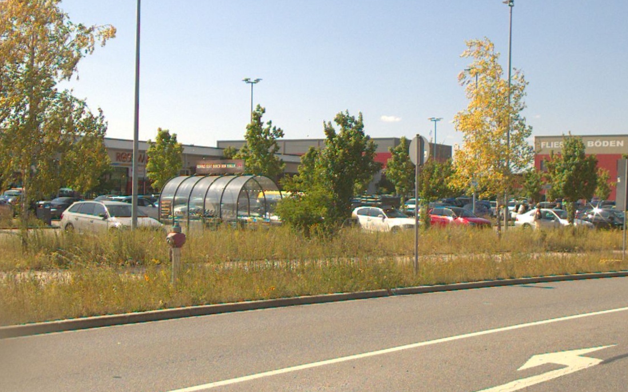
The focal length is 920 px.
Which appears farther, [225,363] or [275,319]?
[275,319]

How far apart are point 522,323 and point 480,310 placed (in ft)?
4.87

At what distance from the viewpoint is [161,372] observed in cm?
797

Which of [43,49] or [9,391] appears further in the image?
[43,49]

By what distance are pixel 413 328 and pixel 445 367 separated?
2.54 metres

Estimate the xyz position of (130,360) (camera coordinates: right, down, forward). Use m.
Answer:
(-1.71, 1.45, 8.57)

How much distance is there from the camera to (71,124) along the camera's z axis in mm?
19163

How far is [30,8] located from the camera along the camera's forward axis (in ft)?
62.1

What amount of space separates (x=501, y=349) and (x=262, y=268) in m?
7.82

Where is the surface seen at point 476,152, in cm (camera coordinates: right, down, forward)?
(568, -143, 3235)

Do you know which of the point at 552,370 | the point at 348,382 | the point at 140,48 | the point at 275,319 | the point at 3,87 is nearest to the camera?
the point at 348,382

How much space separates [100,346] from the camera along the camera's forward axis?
945cm

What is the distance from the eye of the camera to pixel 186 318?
1178 cm

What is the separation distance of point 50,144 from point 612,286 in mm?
11615

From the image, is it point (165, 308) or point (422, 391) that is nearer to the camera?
point (422, 391)

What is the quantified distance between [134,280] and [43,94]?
242 inches

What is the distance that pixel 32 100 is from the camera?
60.9 ft

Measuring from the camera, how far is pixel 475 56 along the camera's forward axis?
33.2 meters

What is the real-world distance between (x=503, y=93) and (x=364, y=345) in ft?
78.7

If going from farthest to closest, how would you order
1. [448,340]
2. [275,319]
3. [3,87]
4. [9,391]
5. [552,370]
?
[3,87] > [275,319] > [448,340] > [552,370] > [9,391]

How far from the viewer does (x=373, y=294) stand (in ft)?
50.0

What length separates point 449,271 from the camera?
18.0 metres

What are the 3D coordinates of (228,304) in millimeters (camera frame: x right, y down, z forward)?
(-1191, 1439, 12838)
